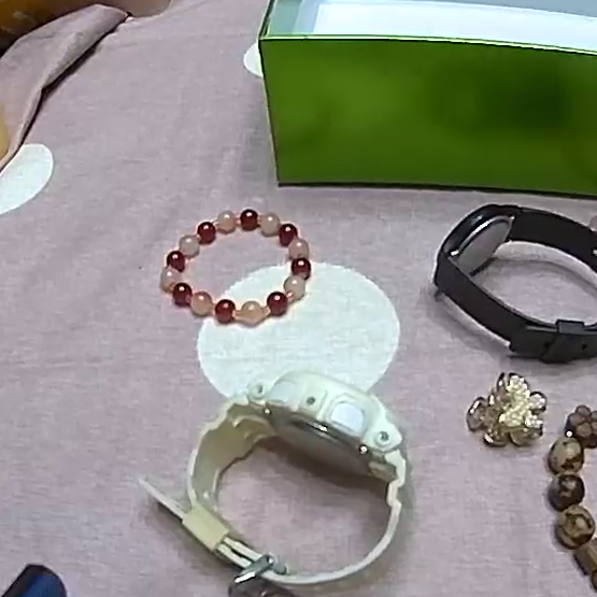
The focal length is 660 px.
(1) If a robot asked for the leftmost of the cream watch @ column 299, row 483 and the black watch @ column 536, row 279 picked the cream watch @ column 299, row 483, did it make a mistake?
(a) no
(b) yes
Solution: a
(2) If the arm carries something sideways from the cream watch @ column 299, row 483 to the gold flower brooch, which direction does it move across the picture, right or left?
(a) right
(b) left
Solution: a
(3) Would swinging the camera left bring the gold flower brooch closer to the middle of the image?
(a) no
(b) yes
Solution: a
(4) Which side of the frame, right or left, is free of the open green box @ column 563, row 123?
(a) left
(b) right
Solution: a
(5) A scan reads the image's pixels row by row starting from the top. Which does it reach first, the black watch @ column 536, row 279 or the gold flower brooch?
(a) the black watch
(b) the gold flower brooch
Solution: a
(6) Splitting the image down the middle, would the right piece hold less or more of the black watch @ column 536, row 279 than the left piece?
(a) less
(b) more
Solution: b
